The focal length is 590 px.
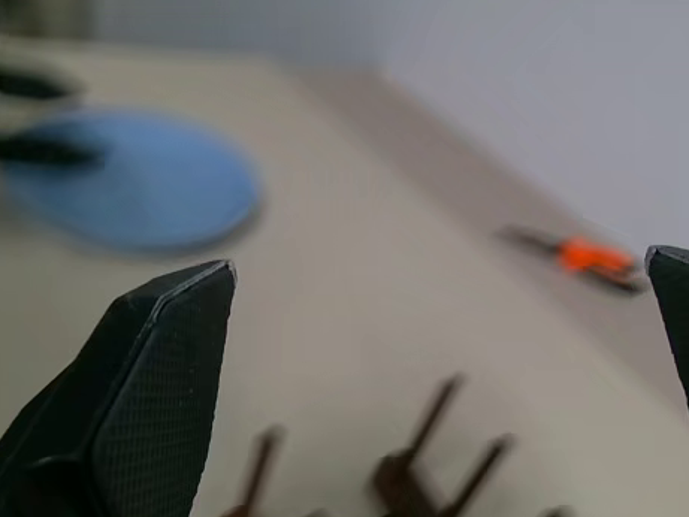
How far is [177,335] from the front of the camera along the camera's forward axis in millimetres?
78

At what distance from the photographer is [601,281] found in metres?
0.59

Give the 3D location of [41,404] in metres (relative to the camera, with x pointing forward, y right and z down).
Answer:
(0.064, -0.032, 0.015)

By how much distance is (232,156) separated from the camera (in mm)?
542

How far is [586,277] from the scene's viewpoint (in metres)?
0.59

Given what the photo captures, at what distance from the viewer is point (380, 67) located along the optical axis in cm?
89.9

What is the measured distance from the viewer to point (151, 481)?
71mm

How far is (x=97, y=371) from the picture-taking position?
0.07 meters

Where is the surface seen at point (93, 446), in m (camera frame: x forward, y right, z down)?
(0.060, -0.025, 0.019)

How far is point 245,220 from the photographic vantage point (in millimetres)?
504

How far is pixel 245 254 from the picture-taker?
467 millimetres

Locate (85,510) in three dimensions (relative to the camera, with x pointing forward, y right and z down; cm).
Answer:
(6.2, -2.6, 2.6)
